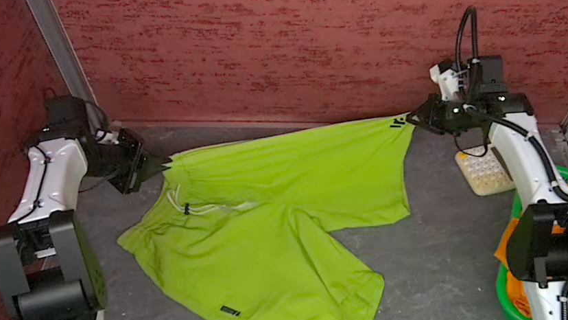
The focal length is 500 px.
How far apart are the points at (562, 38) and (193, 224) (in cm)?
89.5
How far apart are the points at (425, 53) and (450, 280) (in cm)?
49.4
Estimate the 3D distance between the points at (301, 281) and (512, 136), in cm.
46.8
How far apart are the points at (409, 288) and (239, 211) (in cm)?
38.5
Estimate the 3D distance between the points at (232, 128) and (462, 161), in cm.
56.1
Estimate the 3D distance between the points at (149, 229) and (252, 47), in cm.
45.0
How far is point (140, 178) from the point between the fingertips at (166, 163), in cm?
8.4
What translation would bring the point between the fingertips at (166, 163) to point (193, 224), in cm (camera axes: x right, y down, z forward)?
3.5, 12.4, 7.4
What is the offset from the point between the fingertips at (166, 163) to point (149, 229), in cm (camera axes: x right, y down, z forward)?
-5.3, 13.2, 6.1
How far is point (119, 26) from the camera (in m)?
1.073
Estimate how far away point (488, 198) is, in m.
1.117
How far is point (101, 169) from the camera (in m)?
0.825
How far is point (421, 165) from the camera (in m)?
1.180
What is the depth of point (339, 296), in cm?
92.6
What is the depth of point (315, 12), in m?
1.012
